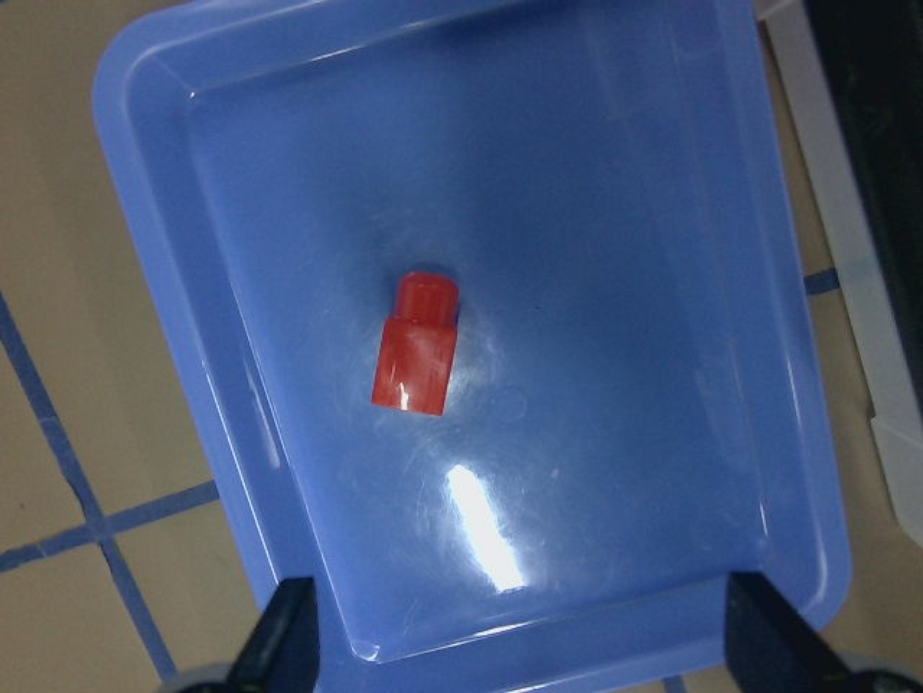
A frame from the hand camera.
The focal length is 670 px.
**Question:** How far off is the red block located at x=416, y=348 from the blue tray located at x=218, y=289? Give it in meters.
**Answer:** 0.094

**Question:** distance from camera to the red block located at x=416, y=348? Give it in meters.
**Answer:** 0.278

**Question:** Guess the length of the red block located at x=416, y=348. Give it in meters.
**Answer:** 0.060

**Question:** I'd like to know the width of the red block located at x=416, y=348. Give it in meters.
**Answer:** 0.031

